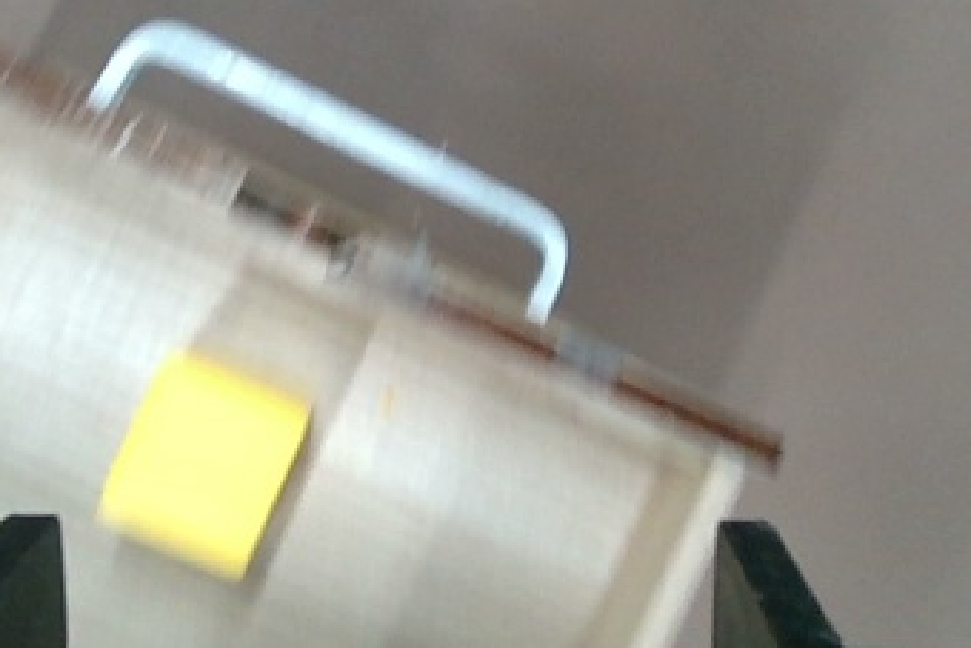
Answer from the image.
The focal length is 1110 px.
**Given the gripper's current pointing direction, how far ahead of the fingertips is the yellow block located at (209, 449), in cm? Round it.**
20 cm

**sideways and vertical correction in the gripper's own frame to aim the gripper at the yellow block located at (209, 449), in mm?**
71 mm left and 50 mm down

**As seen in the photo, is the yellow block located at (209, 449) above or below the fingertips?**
above

